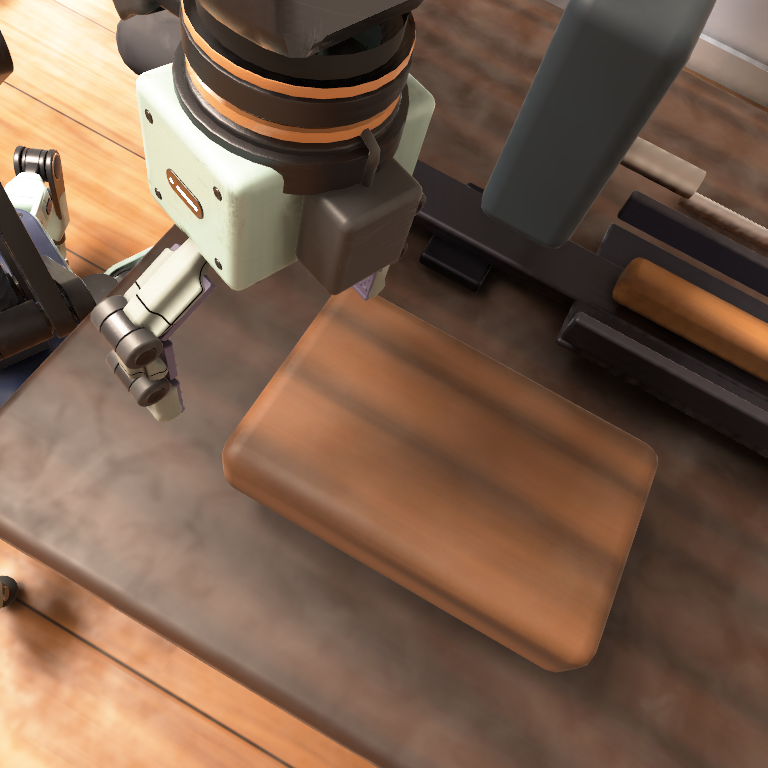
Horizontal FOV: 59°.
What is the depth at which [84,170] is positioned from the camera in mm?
1426

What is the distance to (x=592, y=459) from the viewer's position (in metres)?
0.383

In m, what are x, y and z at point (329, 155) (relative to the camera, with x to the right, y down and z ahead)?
(-0.015, -0.063, 0.188)

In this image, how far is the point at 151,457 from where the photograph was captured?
1.357 feet

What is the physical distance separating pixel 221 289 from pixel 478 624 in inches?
11.03

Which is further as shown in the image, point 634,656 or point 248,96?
point 634,656

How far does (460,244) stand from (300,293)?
12.4 centimetres

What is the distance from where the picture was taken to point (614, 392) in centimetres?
49.7

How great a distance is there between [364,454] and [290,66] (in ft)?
0.740

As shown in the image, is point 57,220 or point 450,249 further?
point 57,220

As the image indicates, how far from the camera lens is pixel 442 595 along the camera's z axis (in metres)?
0.347

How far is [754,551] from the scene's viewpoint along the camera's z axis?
460 millimetres

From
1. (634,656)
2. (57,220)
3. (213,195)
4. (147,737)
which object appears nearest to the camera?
(213,195)

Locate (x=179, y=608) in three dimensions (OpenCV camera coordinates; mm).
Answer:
(-114, 126, 378)

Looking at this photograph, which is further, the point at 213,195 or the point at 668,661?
the point at 668,661

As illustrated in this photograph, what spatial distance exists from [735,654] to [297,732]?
0.788 metres

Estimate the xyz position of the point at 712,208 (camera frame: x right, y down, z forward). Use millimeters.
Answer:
(284, -152, 585)

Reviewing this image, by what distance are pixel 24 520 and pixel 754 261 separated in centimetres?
51.6

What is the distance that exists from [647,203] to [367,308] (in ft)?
0.805

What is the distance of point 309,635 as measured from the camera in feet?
1.261

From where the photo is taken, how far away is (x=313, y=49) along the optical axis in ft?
0.529

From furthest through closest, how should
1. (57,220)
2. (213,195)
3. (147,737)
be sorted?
(57,220)
(147,737)
(213,195)

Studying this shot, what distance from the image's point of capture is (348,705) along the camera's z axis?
1.220 ft
